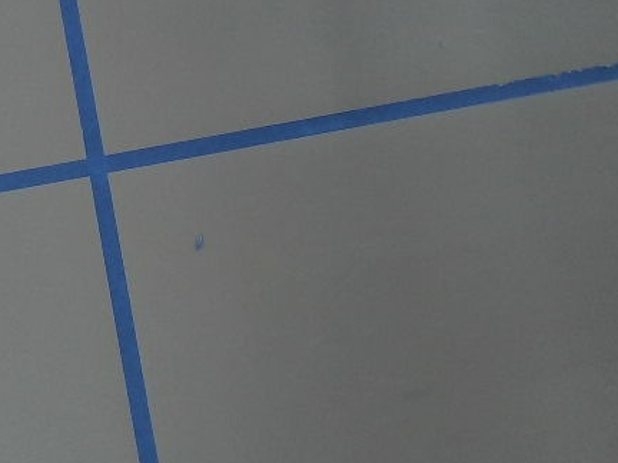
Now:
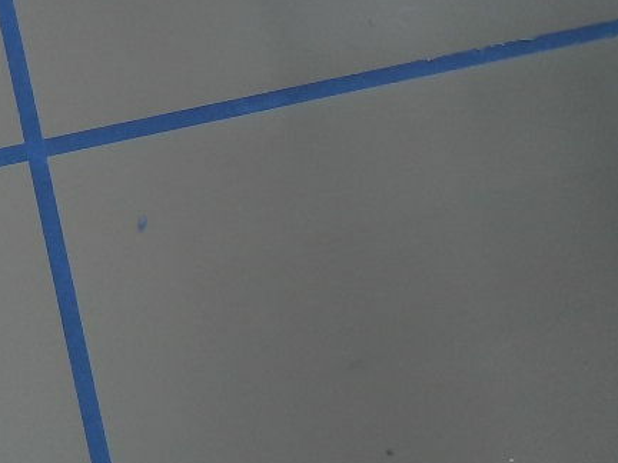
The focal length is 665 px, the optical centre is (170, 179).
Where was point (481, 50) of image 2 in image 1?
[557, 76]
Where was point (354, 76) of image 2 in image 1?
[421, 100]
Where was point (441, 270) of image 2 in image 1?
[503, 302]
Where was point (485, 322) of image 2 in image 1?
[547, 357]
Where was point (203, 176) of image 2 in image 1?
[262, 197]
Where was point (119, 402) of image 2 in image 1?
[171, 418]
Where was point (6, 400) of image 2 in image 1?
[61, 410]
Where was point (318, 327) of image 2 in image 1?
[373, 354]
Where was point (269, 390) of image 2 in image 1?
[321, 415]
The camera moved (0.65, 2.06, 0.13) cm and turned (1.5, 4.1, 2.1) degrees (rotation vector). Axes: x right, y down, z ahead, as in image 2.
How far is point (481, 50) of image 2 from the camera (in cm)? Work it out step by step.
In image 1: (557, 76)
Lens distortion: small
With the camera's turn undone = (557, 76) rotated by (-1.5, -4.1, -2.1) degrees = (491, 85)
Parallax in y = 85 - 50 = 35 px
Pixels from centre = 85 - 179 = -94 px
Depth = (focal length × move down - pixels from centre × move ahead) / parallax = (665 × 2.06 - (-94) × 0.13) / 35 = (1369.9 - (-12.22)) / 35 = 1382.12 / 35 = 39.5 cm
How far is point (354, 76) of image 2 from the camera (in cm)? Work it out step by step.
In image 1: (421, 100)
Lens distortion: small
With the camera's turn undone = (421, 100) rotated by (-1.5, -4.1, -2.1) degrees = (365, 111)
Parallax in y = 111 - 76 = 35 px
Pixels from centre = 111 - 179 = -68 px
Depth = (focal length × move down - pixels from centre × move ahead) / parallax = (665 × 2.06 - (-68) × 0.13) / 35 = (1369.9 - (-8.84)) / 35 = 1378.74 / 35 = 39.4 cm
